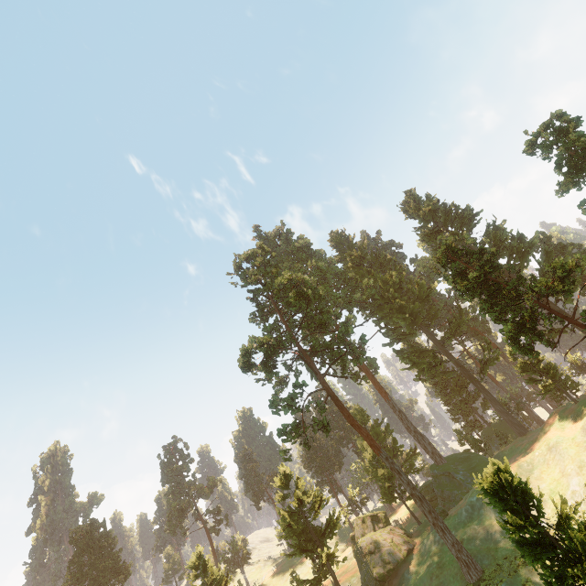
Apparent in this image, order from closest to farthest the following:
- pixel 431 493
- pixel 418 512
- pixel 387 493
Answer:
pixel 387 493 < pixel 431 493 < pixel 418 512

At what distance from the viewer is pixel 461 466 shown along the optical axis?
136 feet

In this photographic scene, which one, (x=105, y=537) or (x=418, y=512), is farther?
(x=105, y=537)

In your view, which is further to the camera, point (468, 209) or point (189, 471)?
point (189, 471)

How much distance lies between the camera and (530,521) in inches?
452

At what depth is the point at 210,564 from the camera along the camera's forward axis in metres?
40.1

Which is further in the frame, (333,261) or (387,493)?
(333,261)

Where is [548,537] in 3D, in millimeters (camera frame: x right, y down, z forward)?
(9920, 9493, 11398)

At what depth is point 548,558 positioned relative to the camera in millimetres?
11648

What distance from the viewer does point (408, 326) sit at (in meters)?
51.3

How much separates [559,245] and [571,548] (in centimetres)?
5994

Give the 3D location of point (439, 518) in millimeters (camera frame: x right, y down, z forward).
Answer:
(14396, 22110, 28703)

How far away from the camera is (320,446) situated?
70500 millimetres

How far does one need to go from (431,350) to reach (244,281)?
113 ft

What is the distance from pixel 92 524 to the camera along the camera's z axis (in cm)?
5756

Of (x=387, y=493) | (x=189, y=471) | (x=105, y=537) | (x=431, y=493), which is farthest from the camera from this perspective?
(x=189, y=471)

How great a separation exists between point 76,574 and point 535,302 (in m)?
84.8

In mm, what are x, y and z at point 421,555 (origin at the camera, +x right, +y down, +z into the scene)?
(14969, 30525, 34094)

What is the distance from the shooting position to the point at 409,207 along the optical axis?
55.0 meters

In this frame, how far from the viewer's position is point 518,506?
12.7m

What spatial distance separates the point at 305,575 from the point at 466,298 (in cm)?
5953

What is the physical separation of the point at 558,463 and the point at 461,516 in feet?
39.0

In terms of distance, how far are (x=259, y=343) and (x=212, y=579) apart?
30.9 metres
